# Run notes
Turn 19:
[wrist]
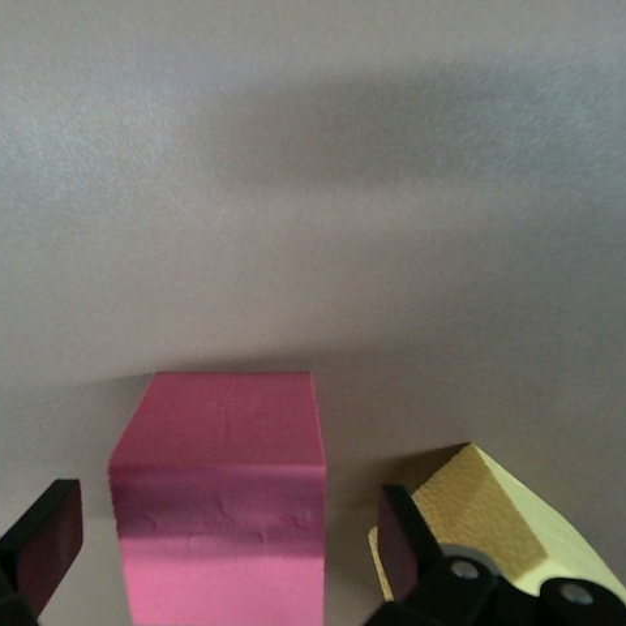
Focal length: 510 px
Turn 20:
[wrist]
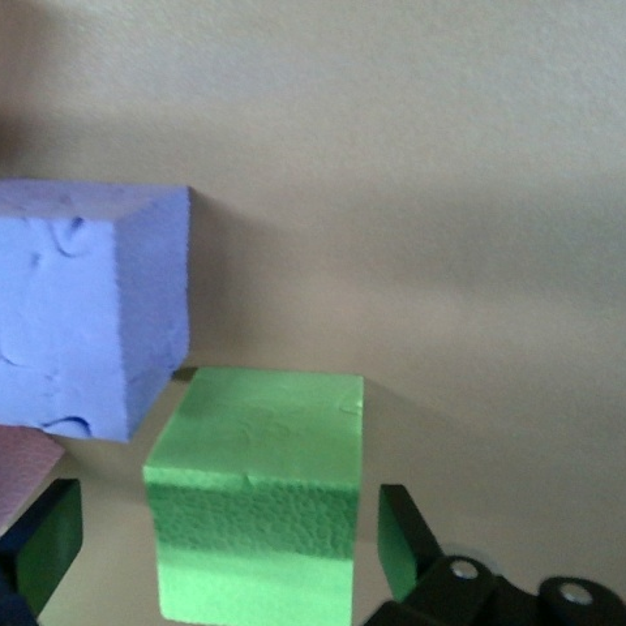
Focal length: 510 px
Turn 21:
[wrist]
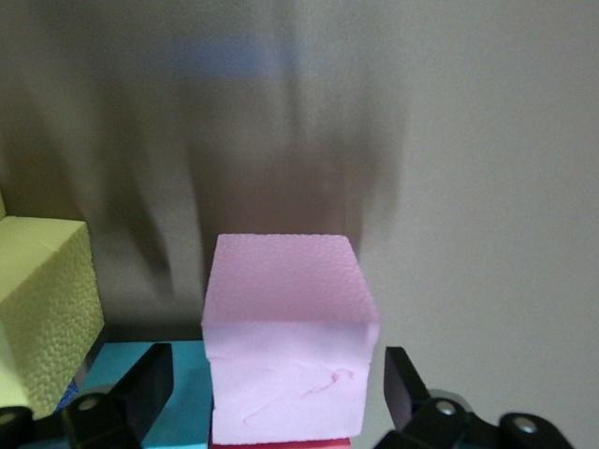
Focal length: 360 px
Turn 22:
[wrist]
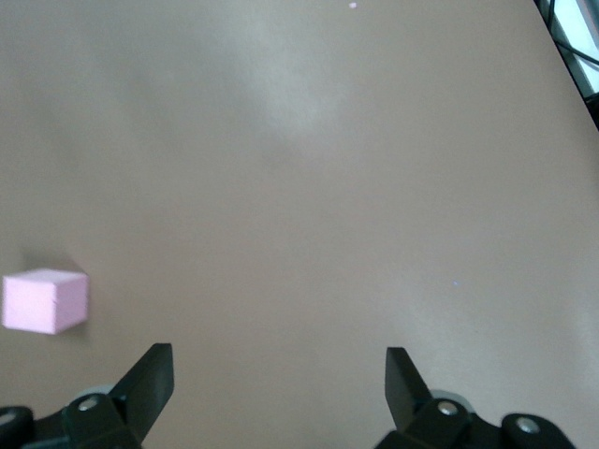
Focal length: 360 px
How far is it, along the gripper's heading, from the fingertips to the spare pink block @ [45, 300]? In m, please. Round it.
About 0.25 m along the axis.
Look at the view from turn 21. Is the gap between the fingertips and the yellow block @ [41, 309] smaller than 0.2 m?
Yes
